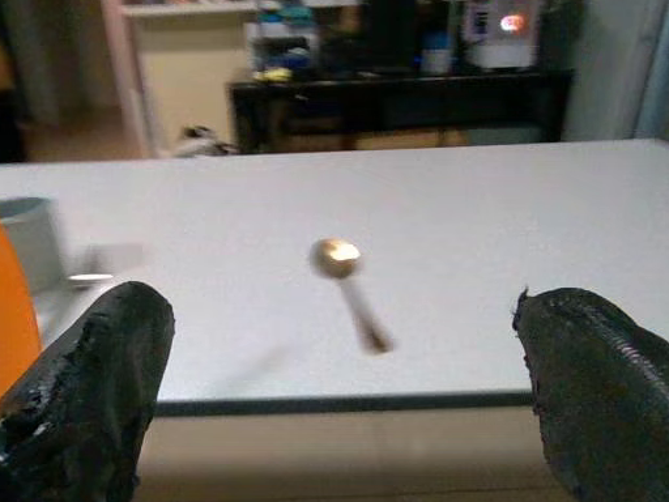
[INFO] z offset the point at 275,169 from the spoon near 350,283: 15.1 inches
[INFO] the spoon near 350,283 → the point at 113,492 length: 16.6 inches
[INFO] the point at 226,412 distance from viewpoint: 13.8 inches
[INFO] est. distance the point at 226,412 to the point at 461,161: 26.0 inches
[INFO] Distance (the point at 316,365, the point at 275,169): 21.4 inches
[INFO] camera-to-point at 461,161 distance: 35.1 inches
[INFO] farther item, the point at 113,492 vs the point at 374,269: the point at 374,269
